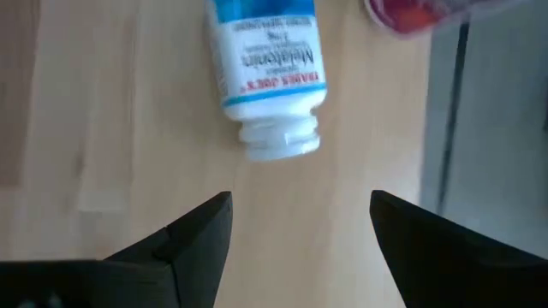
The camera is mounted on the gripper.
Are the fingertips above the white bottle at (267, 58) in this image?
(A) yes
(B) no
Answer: B
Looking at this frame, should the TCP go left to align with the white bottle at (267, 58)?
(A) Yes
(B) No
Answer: A
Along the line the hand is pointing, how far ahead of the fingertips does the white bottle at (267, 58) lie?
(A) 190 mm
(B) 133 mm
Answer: B
